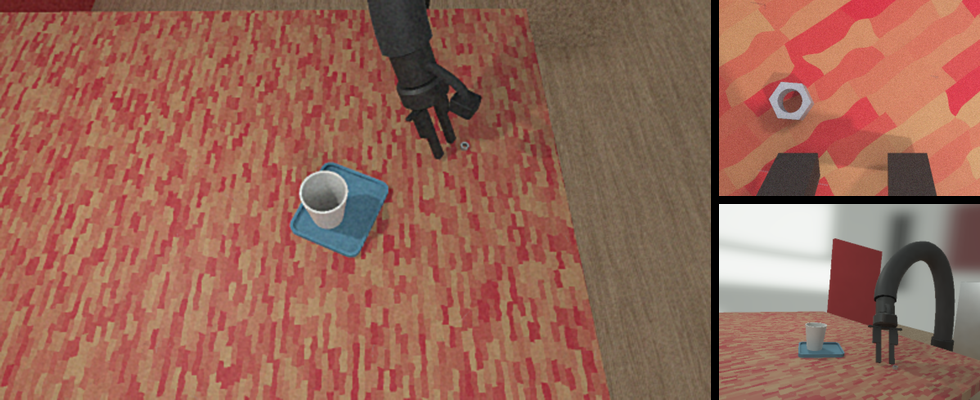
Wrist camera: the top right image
> Checking alignment with the nut: does the arm go left or right?
Left.
> How far ahead, along the approach direction, is the nut from the gripper fingers? Roughly is fine.
1 cm.
